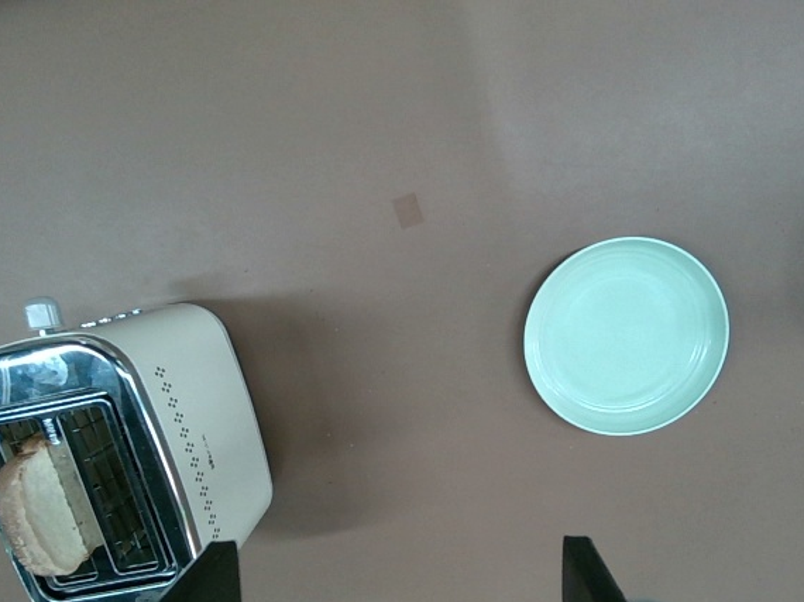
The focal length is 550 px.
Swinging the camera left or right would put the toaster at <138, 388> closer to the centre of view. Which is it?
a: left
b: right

a

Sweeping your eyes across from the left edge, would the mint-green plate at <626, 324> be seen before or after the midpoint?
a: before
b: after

b

